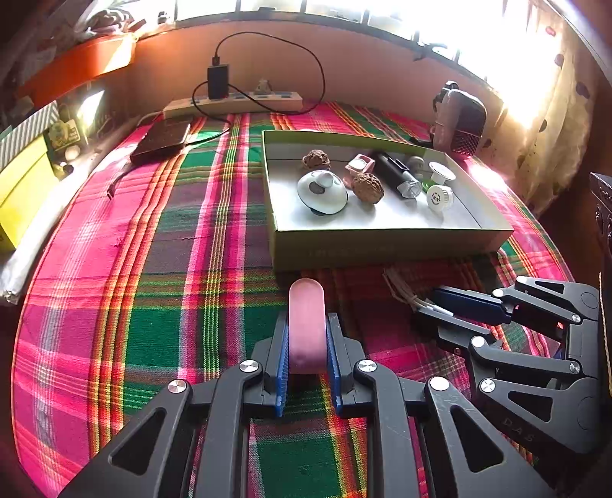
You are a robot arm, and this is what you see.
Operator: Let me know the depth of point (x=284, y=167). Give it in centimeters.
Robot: ~22.4 centimeters
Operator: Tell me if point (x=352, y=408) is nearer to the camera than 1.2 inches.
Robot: Nope
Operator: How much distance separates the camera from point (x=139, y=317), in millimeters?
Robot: ~115 millimeters
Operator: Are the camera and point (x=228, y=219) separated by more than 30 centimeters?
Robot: Nope
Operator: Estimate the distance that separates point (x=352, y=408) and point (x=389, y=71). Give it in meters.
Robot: ~0.625 meters
